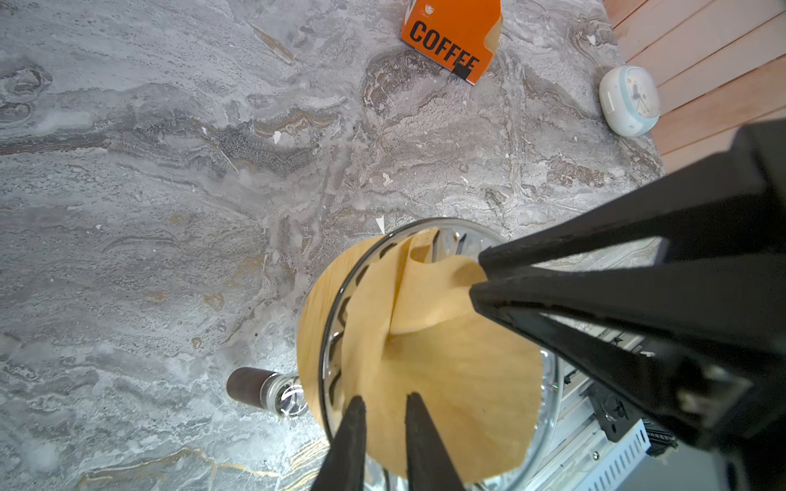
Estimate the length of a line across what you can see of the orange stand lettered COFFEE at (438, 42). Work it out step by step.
Physical span: about 10.9 cm
Edges: (405, 42), (499, 42)
Apparent span = 499 - 405 = 94 px
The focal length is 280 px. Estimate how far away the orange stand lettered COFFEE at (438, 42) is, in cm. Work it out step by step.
Distance = focal length * physical span / apparent span = 280 * 10.9 / 94 = 32.5 cm
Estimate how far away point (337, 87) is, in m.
0.304
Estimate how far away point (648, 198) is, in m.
0.086
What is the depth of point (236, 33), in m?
0.275
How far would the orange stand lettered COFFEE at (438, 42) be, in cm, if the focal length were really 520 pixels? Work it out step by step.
Distance = focal length * physical span / apparent span = 520 * 10.9 / 94 = 60.3 cm
